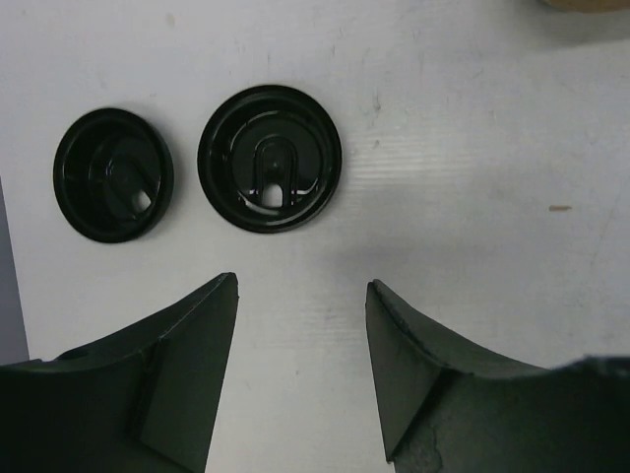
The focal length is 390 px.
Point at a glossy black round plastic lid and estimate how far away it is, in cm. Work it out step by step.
Location: (270, 147)
Endpoints: (269, 86), (269, 232)
Apparent span = 232 - 86 = 146 px
Physical span ~ 8.9 cm
Distance from the camera = focal length * physical span / apparent span = 390 * 8.9 / 146 = 23.8 cm
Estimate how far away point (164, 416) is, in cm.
8.1
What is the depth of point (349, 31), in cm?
23.7
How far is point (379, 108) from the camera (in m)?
0.239
